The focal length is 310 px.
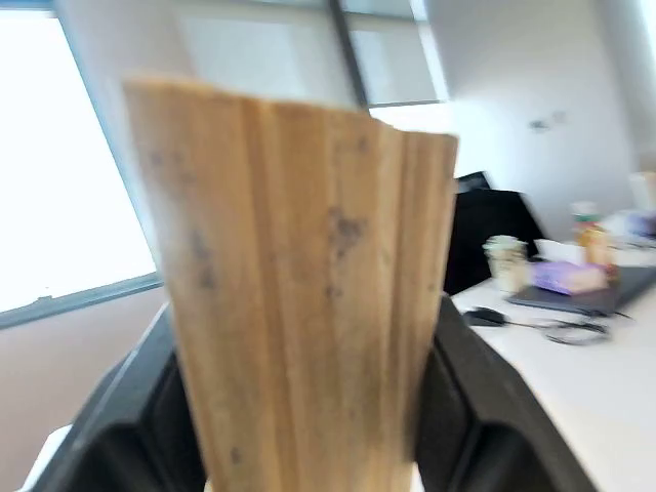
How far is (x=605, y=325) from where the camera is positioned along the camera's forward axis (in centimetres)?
60.8

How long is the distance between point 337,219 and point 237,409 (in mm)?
40

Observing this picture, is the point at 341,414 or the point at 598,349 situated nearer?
the point at 341,414

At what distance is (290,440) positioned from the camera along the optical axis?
2.44 inches

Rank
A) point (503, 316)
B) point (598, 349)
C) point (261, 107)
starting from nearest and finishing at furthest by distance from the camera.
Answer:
point (261, 107) < point (598, 349) < point (503, 316)

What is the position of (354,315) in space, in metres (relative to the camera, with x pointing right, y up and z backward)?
(0.006, -0.010, -0.058)

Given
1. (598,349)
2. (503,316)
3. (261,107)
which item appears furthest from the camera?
(503,316)

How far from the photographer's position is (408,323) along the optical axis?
0.202 ft

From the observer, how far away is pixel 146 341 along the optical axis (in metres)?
0.065

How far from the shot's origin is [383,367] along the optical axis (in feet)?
0.204

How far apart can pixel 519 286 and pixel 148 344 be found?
102.6 cm

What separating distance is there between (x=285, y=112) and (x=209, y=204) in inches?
0.71

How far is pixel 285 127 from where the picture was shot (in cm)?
4.7

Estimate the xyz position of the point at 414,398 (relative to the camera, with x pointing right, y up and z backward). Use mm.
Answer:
(20, -29, -66)

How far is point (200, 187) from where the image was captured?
48mm

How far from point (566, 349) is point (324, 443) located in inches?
27.24

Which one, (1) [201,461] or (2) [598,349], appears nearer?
(1) [201,461]

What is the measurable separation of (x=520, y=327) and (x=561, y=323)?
75 mm

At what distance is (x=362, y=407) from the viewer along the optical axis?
0.063m

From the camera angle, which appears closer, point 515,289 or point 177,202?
point 177,202

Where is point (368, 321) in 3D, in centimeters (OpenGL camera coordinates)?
(0.9, -1.1, -5.9)

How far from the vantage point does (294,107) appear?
47 millimetres

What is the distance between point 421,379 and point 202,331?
4.5 cm
